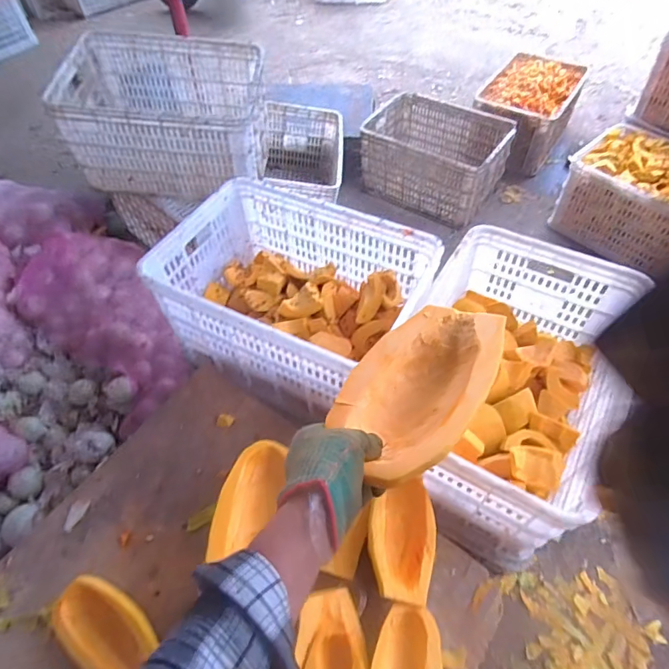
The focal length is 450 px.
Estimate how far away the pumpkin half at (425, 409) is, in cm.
44.4
